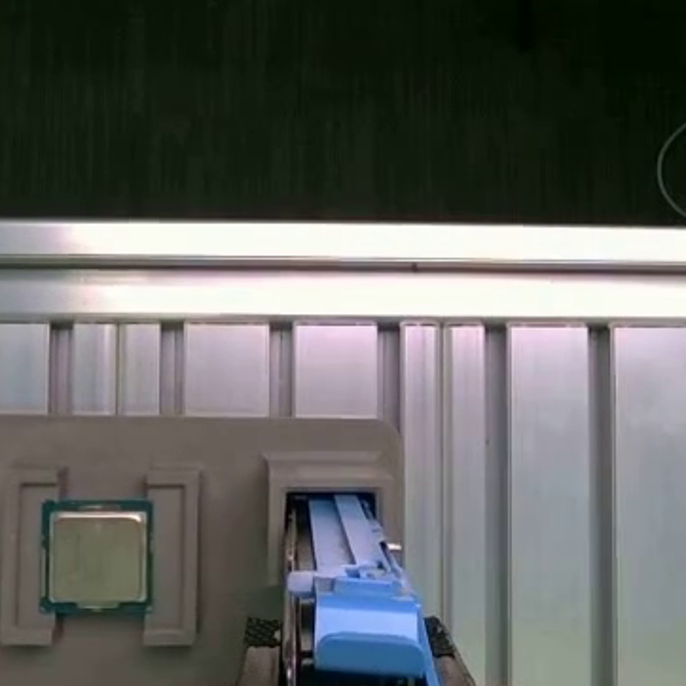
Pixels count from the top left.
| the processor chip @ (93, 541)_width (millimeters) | 35 |
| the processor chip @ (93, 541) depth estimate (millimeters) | 244 |
